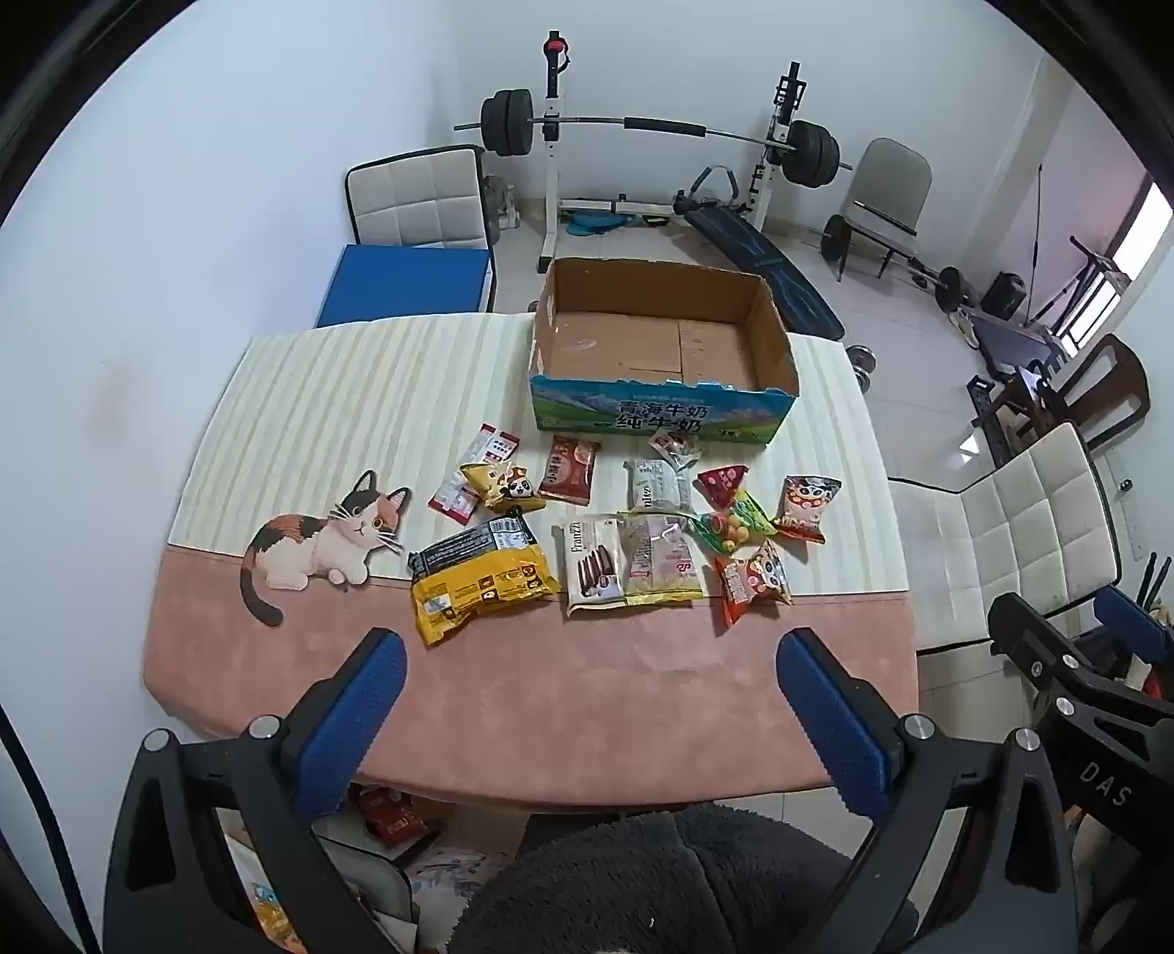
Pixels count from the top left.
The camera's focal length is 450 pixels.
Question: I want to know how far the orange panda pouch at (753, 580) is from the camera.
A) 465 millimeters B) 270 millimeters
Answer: A) 465 millimeters

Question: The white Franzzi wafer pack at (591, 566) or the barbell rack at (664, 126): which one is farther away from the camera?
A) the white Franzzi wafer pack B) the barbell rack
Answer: B) the barbell rack

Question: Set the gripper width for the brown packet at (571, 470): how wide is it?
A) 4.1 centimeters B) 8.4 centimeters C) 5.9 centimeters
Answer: C) 5.9 centimeters

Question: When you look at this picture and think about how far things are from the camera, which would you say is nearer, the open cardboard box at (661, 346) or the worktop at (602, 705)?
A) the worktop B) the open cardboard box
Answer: A) the worktop

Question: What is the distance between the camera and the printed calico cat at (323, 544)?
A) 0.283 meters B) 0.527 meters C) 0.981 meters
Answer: B) 0.527 meters

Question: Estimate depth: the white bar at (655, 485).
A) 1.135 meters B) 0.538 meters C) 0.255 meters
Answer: B) 0.538 meters

